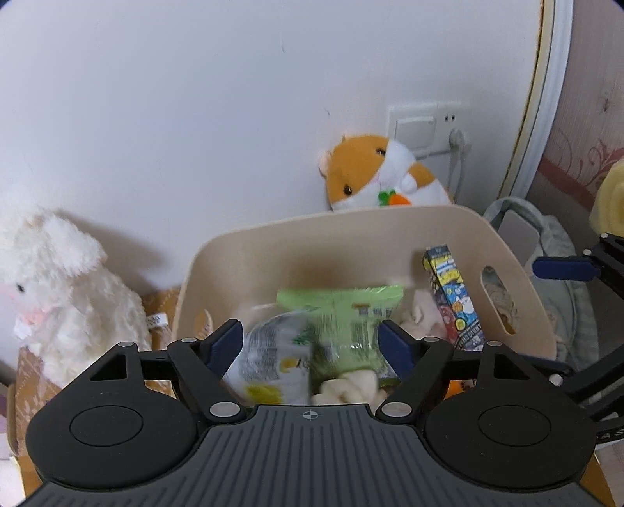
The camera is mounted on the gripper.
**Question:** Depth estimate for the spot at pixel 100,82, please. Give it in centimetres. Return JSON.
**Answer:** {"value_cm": 17.7}

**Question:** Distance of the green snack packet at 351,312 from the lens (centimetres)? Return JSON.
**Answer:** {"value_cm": 25.3}

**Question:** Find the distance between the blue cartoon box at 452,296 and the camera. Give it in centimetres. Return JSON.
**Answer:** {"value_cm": 24.2}

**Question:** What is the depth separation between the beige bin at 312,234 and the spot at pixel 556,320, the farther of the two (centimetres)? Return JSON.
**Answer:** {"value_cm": 4.5}

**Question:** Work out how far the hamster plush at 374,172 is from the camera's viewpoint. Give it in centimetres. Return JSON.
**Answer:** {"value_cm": 29.4}

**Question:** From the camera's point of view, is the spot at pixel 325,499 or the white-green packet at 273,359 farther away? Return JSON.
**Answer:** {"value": "white-green packet at 273,359"}

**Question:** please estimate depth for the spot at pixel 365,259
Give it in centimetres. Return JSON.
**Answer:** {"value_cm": 31.9}

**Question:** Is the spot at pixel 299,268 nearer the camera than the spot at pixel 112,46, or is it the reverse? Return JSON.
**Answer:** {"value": "spot at pixel 112,46"}

